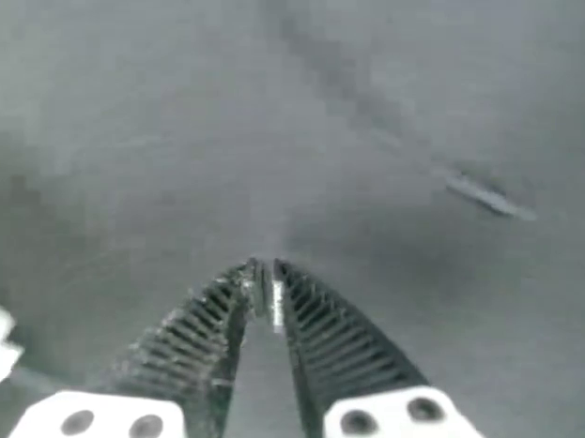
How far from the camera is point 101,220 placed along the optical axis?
0.440 ft

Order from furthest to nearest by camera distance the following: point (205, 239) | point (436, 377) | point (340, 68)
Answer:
point (436, 377)
point (205, 239)
point (340, 68)

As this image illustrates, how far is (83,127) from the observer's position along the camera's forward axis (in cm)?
12.2

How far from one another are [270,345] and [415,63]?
0.103 metres

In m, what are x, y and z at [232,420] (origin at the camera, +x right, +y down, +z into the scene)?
(-0.023, 0.078, 0.167)

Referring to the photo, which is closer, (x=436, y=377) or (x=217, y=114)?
(x=217, y=114)

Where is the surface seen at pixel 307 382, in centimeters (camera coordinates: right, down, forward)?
(0.3, 3.2, 8.5)

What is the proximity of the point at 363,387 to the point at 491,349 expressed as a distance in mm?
88

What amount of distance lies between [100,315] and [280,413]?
0.249 feet

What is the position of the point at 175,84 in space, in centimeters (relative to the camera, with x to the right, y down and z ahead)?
(-3.2, -3.7, 11.8)

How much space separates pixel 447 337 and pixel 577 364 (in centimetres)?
4.9

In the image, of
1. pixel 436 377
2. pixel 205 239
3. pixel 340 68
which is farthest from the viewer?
pixel 436 377

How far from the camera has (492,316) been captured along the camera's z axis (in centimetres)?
14.5

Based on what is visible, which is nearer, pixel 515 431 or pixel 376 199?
pixel 376 199

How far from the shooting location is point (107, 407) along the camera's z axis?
0.243ft

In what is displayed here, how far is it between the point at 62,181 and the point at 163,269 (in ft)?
0.133

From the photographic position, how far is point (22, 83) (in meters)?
0.117

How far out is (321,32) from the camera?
4.39 inches

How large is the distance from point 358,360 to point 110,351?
10.5 cm

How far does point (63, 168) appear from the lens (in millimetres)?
127

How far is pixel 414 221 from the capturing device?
0.132 meters

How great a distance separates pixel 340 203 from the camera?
0.426 ft
